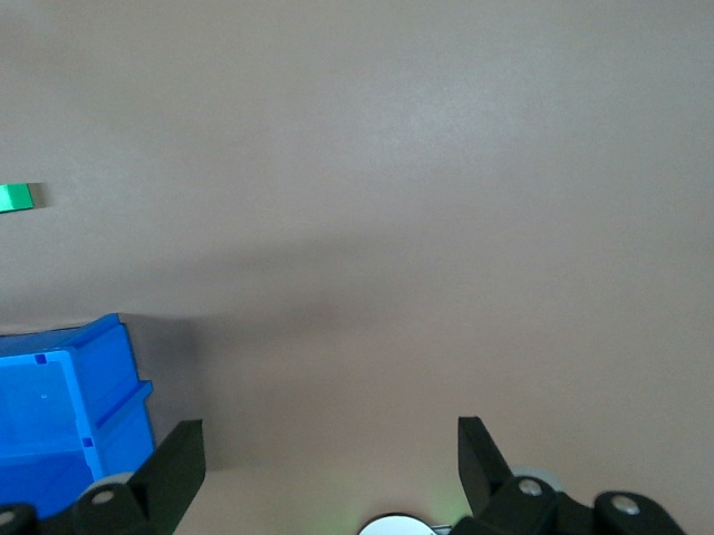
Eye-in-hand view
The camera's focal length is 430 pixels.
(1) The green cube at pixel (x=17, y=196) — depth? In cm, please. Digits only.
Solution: 60.3
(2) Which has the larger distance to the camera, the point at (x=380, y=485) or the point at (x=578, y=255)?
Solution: point at (x=380, y=485)
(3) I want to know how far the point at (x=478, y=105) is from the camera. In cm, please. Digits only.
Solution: 57.2
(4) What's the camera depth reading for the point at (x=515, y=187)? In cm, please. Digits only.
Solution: 59.4
